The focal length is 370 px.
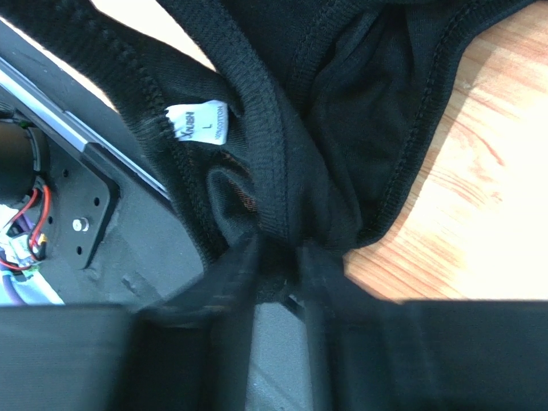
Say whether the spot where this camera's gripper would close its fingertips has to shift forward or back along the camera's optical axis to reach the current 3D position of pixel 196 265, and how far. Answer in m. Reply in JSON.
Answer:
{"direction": "forward", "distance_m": 0.073}

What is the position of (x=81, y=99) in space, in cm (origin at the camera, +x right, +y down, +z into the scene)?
(-14.6, -8.1, 28.0)

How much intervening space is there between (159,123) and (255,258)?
0.185 feet

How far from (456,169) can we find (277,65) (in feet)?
0.288

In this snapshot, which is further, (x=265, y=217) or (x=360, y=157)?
(x=360, y=157)

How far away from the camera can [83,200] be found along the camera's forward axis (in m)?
0.261

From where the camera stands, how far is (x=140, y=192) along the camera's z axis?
24.4 centimetres

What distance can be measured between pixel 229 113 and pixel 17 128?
22.2 cm

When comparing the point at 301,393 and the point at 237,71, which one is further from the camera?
the point at 301,393

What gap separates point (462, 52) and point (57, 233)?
28.5 cm

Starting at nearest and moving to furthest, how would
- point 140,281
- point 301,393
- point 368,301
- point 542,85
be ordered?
1. point 368,301
2. point 542,85
3. point 301,393
4. point 140,281

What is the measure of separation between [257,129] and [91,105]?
0.204m

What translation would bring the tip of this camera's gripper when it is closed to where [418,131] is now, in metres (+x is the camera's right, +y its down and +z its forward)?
(0.058, -0.047, 0.002)

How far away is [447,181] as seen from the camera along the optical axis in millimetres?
155

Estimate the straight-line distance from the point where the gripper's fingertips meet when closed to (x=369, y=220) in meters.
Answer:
0.044

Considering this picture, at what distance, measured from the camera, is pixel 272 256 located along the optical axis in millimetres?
134

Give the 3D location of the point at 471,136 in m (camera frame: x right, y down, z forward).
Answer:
(0.082, -0.029, 0.150)

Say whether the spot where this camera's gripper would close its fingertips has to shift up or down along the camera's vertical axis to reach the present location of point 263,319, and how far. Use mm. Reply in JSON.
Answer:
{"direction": "down", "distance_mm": 46}

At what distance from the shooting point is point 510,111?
14.3 cm

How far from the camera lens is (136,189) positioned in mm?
246

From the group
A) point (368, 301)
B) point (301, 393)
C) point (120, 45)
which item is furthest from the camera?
point (301, 393)

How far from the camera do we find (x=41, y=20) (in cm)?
10.0

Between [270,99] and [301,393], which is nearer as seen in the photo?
[270,99]

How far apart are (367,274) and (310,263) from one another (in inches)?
2.74

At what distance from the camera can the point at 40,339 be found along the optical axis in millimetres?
33

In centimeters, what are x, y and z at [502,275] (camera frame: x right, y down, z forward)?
(9.2, 2.8, 14.5)

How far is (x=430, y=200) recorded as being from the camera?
0.519 ft
